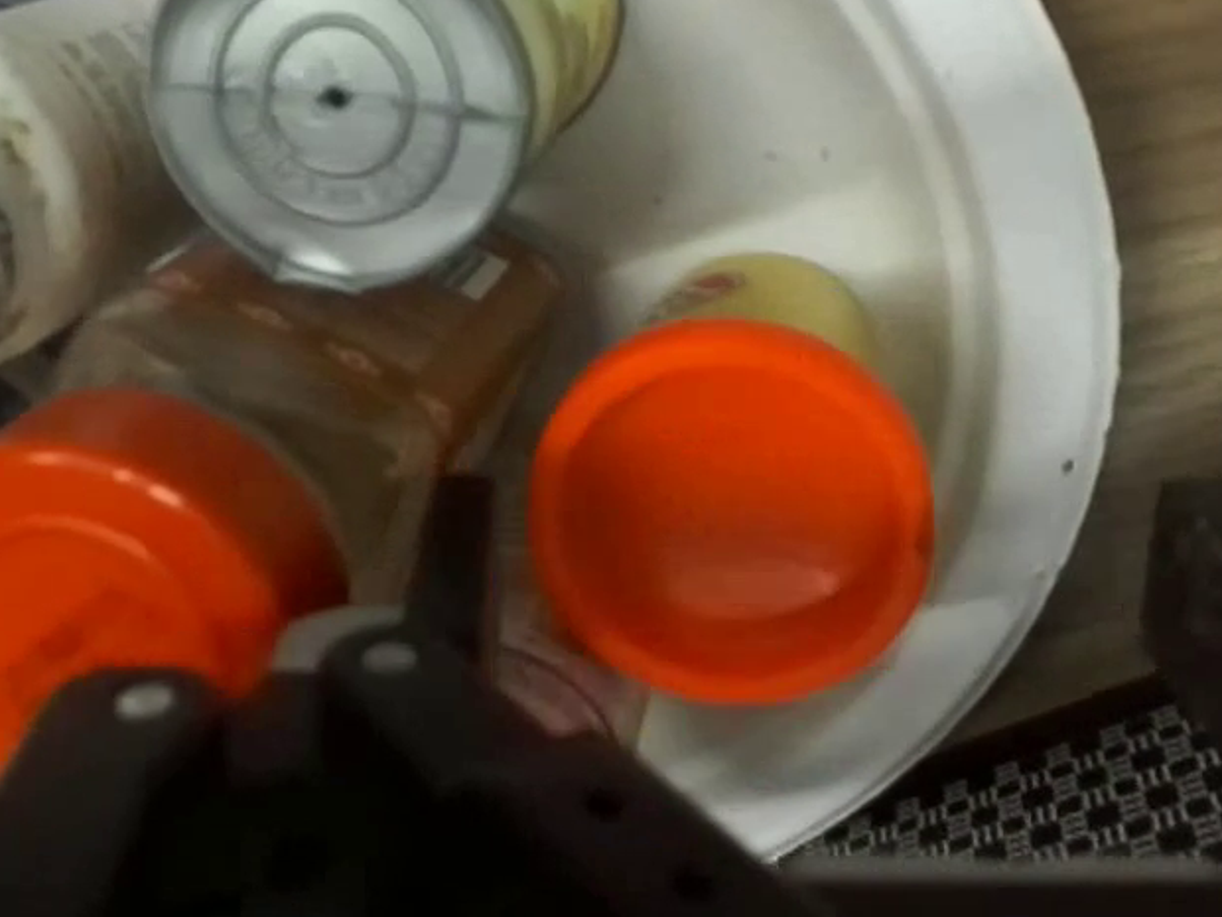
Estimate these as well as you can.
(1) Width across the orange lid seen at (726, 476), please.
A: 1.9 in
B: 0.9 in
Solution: A
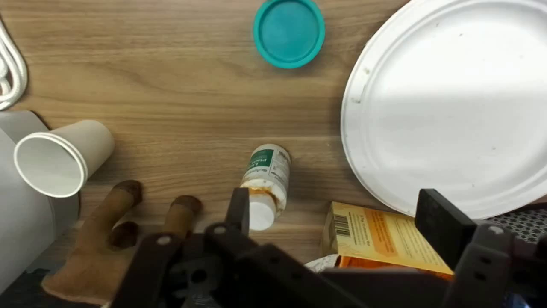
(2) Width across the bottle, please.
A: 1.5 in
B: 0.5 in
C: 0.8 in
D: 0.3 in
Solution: A
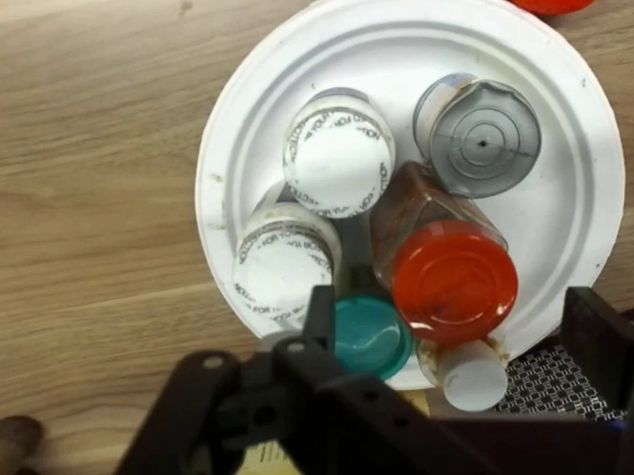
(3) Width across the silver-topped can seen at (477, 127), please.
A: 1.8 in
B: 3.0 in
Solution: A
